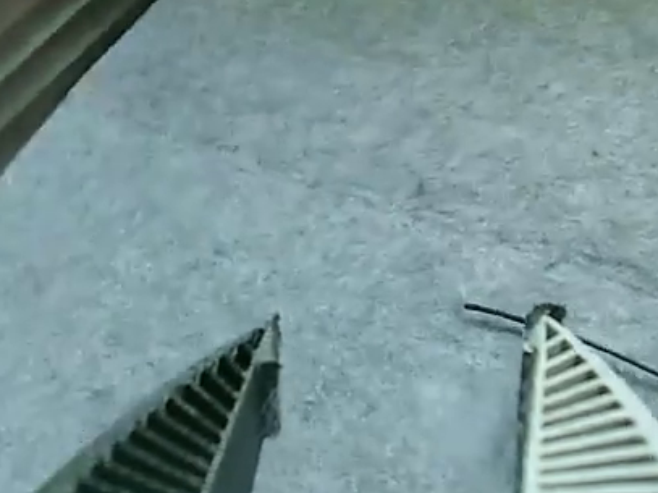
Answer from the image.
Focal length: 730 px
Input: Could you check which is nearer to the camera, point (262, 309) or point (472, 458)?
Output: point (472, 458)
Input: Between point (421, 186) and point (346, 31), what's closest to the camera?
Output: point (421, 186)
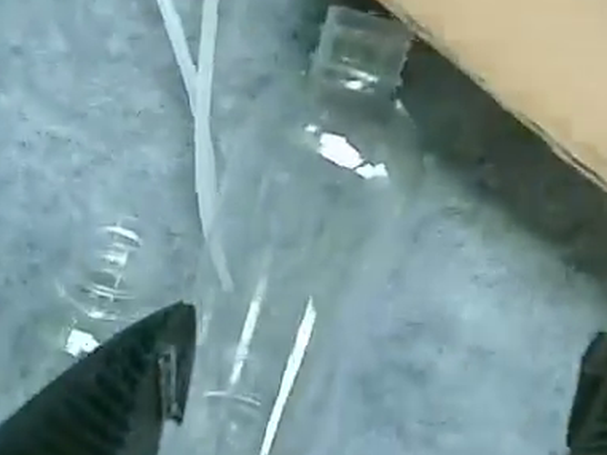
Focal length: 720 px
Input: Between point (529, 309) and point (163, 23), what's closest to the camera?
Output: point (163, 23)
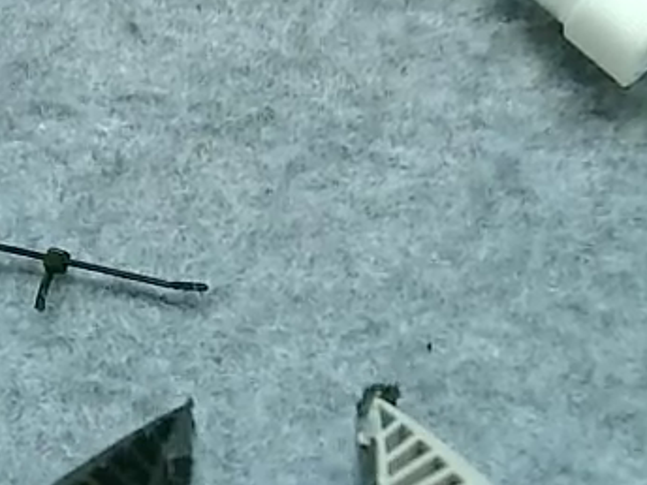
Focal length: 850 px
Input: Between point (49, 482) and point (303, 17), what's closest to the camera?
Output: point (49, 482)
